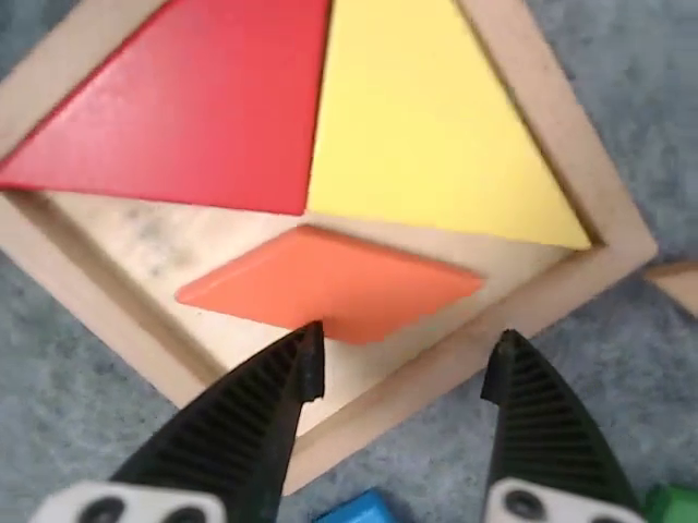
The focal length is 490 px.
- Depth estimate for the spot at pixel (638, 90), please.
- 0.118 m
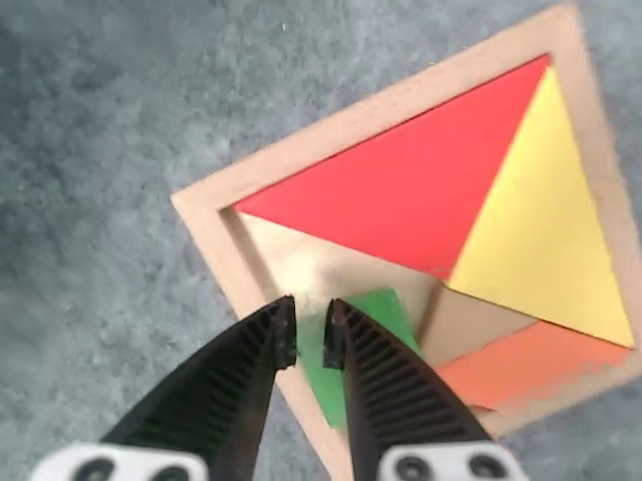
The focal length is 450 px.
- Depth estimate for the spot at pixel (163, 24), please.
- 0.128 m
